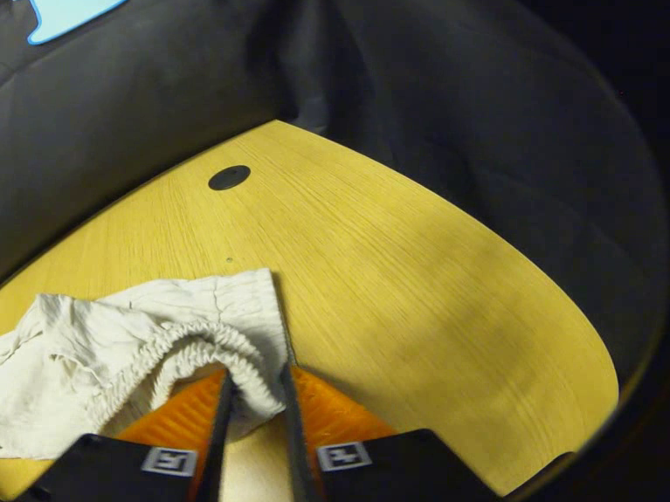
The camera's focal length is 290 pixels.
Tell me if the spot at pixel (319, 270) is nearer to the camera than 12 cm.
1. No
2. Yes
1

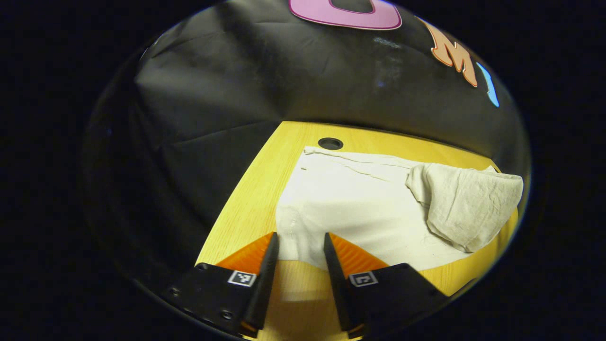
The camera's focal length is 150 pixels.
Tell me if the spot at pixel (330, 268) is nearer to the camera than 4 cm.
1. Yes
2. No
2

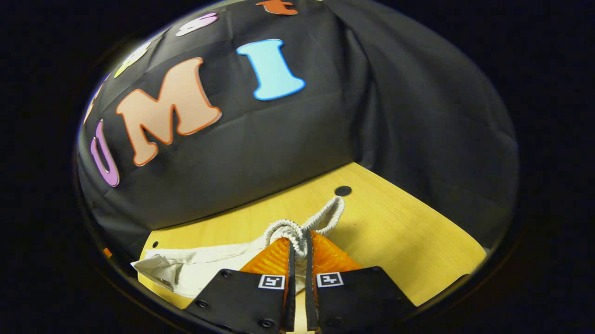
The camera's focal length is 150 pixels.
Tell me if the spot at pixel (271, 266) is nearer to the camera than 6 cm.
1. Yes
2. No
2

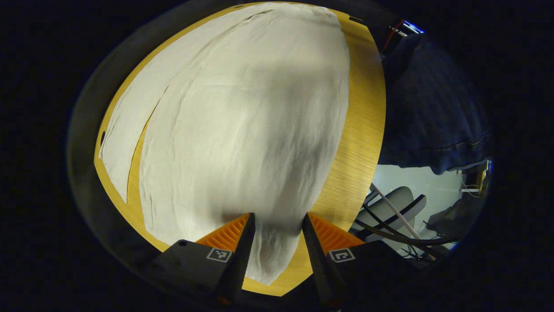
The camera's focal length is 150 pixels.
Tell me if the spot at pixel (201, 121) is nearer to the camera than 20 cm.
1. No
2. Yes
2

